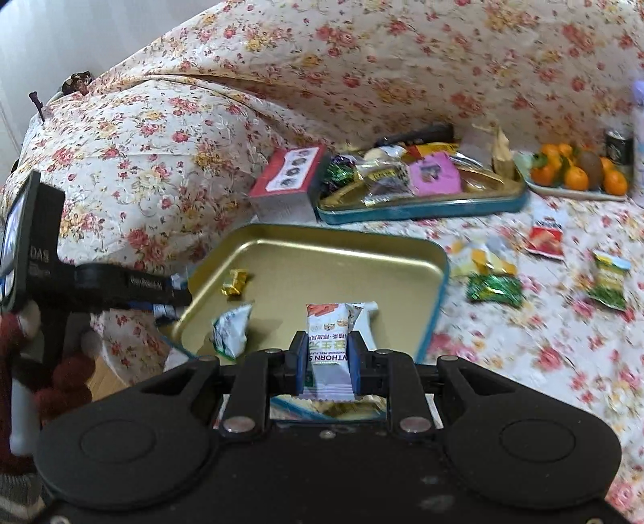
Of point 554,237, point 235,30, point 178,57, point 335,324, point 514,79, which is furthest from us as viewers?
point 178,57

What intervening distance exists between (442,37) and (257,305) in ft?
1.50

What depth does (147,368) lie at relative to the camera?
33.2 centimetres

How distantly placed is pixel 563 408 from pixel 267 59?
0.54 m

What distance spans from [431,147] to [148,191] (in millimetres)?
420

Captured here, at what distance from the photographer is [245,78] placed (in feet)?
1.47

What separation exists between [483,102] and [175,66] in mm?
559

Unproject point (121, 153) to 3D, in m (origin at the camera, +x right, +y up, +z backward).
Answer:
(-0.296, 0.159, -0.351)

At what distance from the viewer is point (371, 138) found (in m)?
0.53

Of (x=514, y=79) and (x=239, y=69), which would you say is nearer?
(x=514, y=79)

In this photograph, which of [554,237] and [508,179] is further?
[508,179]

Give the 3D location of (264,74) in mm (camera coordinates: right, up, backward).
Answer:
(-101, 319, -435)

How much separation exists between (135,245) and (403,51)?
1.520 ft

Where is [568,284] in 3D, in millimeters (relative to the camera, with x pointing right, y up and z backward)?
(255, -23, -233)

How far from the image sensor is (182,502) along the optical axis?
34mm

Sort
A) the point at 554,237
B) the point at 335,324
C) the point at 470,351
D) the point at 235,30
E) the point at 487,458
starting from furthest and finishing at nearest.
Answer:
the point at 235,30
the point at 554,237
the point at 470,351
the point at 335,324
the point at 487,458

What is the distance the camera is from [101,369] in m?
1.22

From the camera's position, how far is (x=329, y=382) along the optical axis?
0.392 feet

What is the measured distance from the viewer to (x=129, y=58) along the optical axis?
1.573 feet

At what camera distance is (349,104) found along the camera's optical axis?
0.48 meters

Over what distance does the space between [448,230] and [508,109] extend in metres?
0.27

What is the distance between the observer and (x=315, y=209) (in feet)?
1.46

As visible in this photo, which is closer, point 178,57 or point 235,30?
point 235,30
